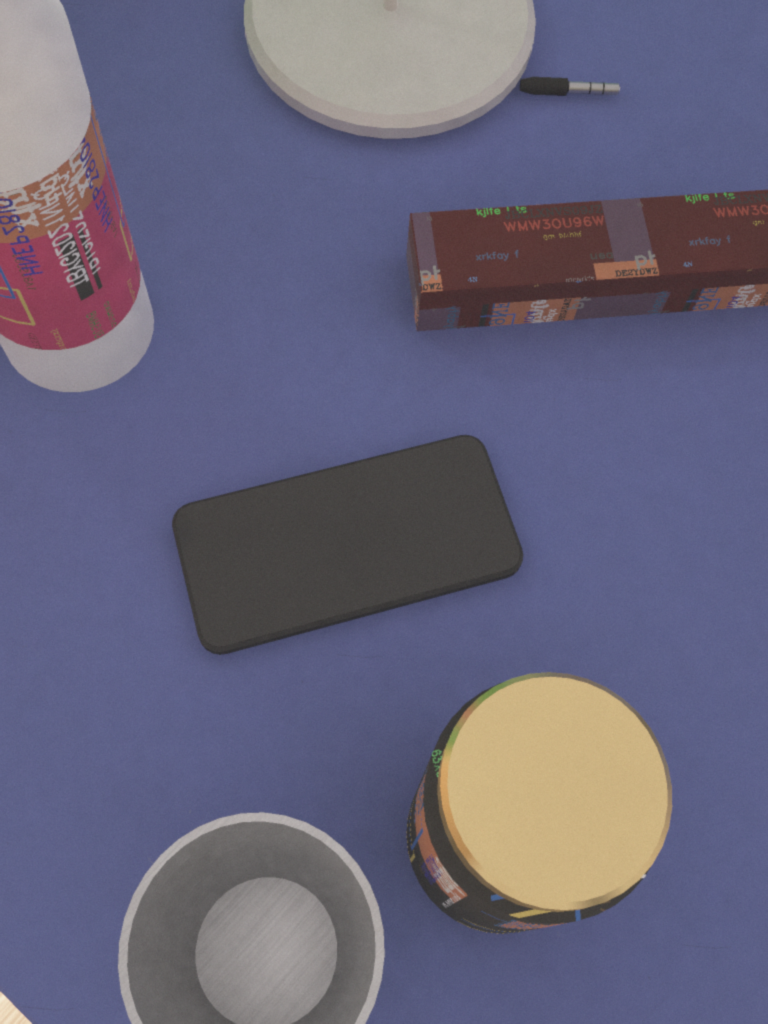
**From the plug @ (565, 87), how far is the phone @ (344, 543)?
A) 30 centimeters
B) 6 centimeters
C) 14 centimeters
D) 3 centimeters**
A)

**How far off is the cup @ (252, 929) from whoever took this picture?
A) 44 centimeters
B) 21 centimeters
C) 93 centimeters**
A)

**How far does the plug @ (565, 87) lie from the point of view of this shot?
A) 29 centimeters
B) 62 centimeters**
B)

**Compare the phone @ (344, 543) with the jar @ (539, 805): which one is closer to the camera?
A) the jar
B) the phone**
A)

